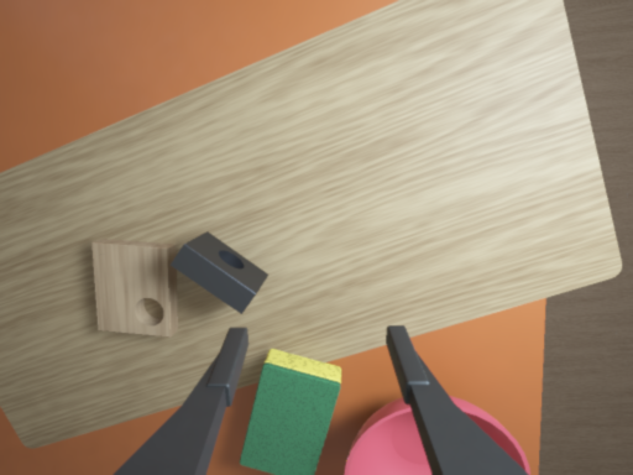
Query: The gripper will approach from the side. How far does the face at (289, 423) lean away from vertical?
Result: 90 degrees
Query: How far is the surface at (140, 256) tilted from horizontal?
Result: 0 degrees
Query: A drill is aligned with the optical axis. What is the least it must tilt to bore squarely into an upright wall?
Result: 77 degrees
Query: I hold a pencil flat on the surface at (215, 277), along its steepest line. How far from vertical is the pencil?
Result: 90 degrees
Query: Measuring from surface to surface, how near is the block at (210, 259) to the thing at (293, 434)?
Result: 55 millimeters
